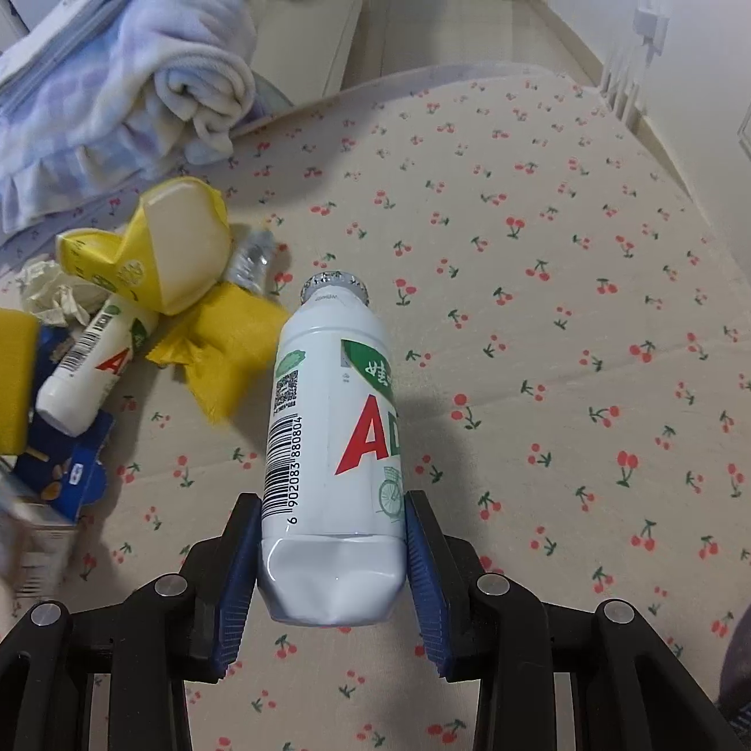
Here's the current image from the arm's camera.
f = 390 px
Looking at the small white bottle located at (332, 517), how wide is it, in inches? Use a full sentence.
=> The small white bottle located at (332, 517) has a width of 1.5 inches.
